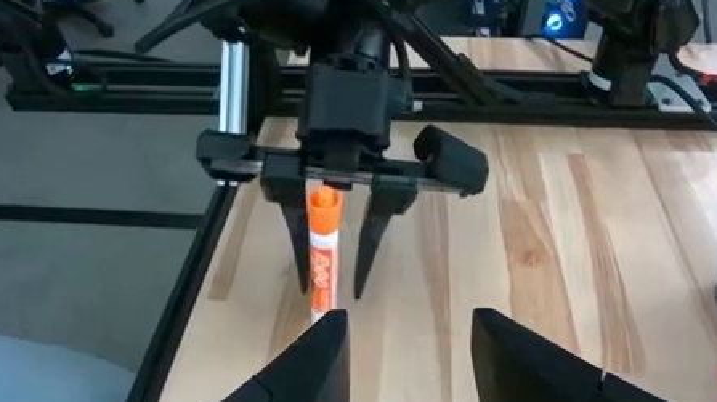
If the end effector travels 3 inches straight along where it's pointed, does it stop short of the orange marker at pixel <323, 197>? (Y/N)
Y.
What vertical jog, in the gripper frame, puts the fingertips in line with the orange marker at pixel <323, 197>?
0.8 inches down.
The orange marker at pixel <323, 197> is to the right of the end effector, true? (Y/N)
N.
